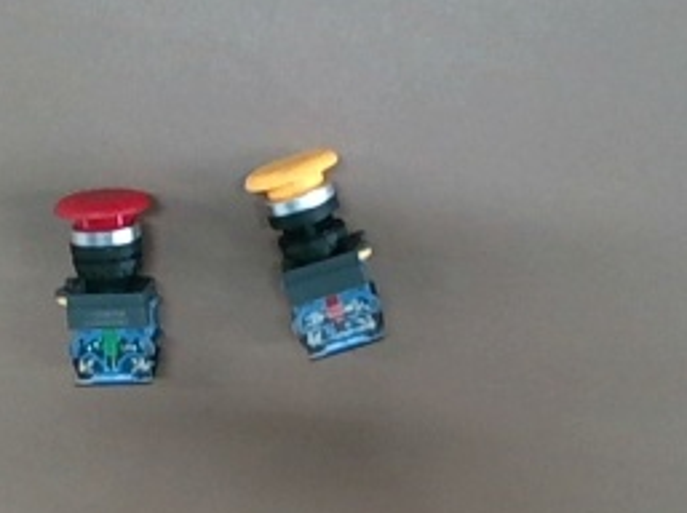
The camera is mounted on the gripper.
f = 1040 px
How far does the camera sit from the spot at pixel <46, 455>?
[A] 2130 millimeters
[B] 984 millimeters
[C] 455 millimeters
C
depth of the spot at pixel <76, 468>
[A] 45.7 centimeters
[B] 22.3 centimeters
A
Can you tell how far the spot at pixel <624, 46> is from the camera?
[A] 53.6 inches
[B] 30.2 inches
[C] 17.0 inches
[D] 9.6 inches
C
